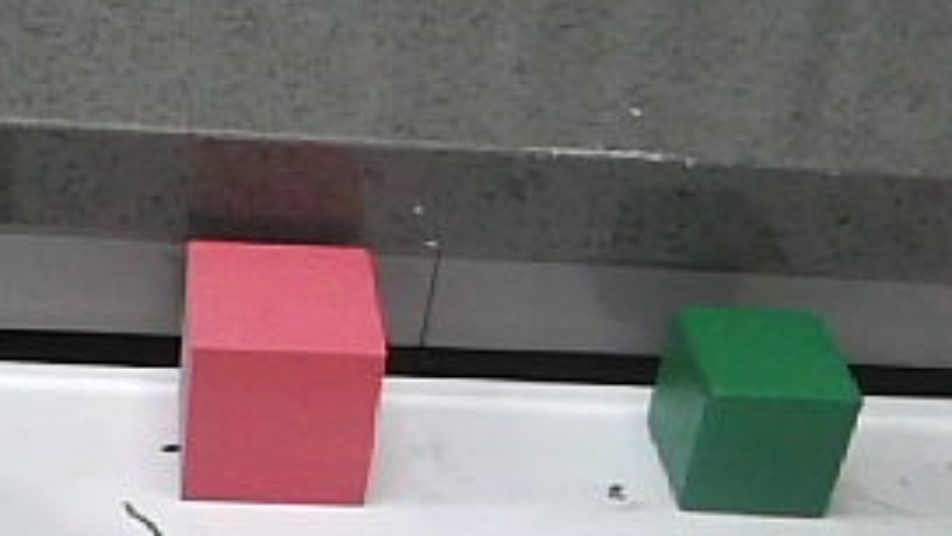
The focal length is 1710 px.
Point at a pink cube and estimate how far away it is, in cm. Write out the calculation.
Pixel: (288, 317)
Endpoints: (279, 502), (289, 247)
Size in the image = √((289 - 279)² + (502 - 247)²) = 255 px
Actual size ≈ 8.1 cm
Depth = focal length · actual size / size in the image = 1710 · 8.1 / 255 = 54.3 cm
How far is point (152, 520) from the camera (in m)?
0.53
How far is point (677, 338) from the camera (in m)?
0.56
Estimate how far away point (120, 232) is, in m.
0.57
